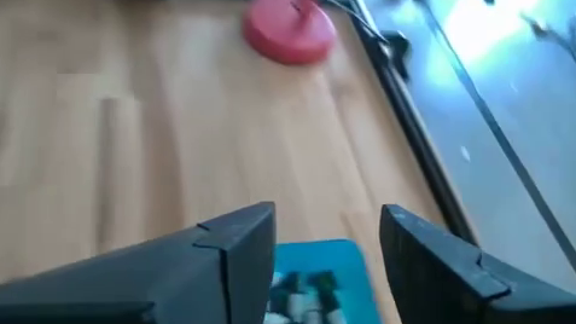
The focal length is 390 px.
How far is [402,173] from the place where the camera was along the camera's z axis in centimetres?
53.0

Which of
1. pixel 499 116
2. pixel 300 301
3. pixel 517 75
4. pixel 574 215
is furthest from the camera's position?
pixel 517 75

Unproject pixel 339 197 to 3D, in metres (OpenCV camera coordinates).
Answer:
(0.064, 0.044, 0.482)

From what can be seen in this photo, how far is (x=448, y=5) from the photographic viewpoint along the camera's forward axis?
2.65 metres

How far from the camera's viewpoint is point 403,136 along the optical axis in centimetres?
57.2

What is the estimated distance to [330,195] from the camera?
0.48 metres

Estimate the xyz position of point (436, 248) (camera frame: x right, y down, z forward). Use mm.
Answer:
(29, 17, 75)

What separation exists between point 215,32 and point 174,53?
0.08 metres

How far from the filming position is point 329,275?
1.246ft

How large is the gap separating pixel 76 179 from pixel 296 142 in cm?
25.7

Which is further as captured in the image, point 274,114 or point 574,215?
point 574,215

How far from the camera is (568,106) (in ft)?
7.69

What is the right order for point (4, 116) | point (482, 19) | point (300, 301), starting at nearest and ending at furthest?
point (300, 301)
point (4, 116)
point (482, 19)

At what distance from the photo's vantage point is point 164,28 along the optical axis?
1.854 ft

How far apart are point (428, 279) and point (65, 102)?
1.588 ft

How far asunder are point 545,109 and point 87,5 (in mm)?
2507

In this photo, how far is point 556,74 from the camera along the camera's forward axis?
253.0 cm

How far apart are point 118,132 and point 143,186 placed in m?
0.08

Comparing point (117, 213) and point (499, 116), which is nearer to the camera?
point (117, 213)

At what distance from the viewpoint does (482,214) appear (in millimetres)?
1696

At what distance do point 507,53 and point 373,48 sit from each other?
2.33 m

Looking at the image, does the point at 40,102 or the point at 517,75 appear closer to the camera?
the point at 40,102

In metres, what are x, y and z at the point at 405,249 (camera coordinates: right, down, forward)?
(0.026, 0.019, 0.085)
